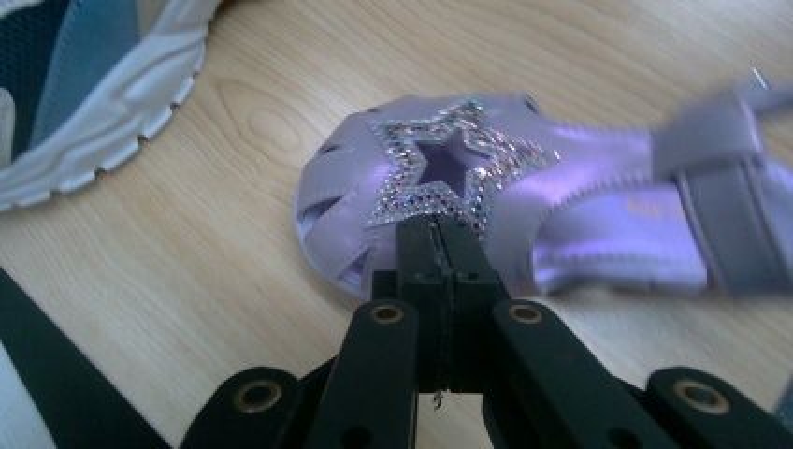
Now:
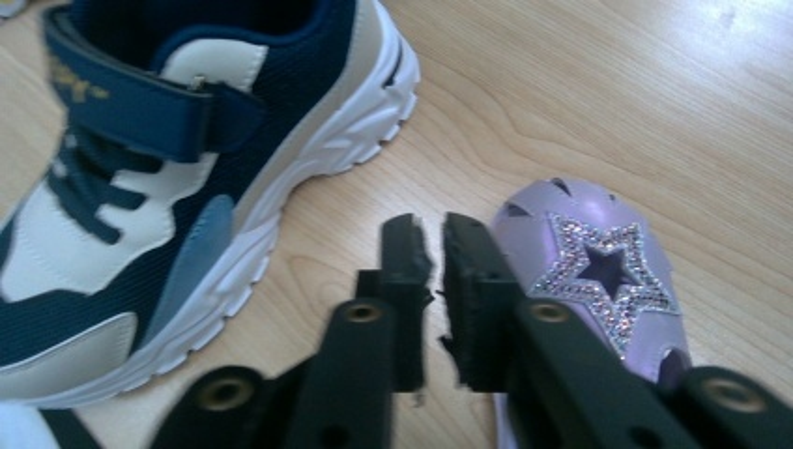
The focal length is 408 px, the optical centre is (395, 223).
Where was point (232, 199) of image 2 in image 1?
out of view
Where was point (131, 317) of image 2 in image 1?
[6, 95]
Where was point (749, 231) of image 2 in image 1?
[715, 76]
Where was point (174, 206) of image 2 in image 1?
out of view
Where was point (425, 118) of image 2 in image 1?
out of view
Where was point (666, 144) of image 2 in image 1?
out of view
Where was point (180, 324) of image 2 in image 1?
[81, 128]
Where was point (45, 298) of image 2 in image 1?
out of view
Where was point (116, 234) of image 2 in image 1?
out of view
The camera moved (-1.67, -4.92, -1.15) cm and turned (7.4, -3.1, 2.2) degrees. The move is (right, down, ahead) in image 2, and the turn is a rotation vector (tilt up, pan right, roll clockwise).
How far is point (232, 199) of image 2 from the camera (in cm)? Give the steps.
In image 1: out of view, so can't triangulate
Depth ≈ 14.7 cm
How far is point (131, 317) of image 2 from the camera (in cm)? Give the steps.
In image 1: (6, 95)
Lens distortion: small
Corrected for the turn = (6, 95) rotated by (-7.4, 3.1, -2.2) degrees = (53, 169)
Shift in y = 169 − 317 = -148 px
Pixels from centre = 169 − 223 = -54 px
Depth = (focal length × move down − pixels from centre × move ahead) / shift = (408 × (-4.92) − (-54) × (-1.15)) / (-148) = (-2007.36 − 62.1) / (-148) = -2069.46 / (-148) = 14.0 cm
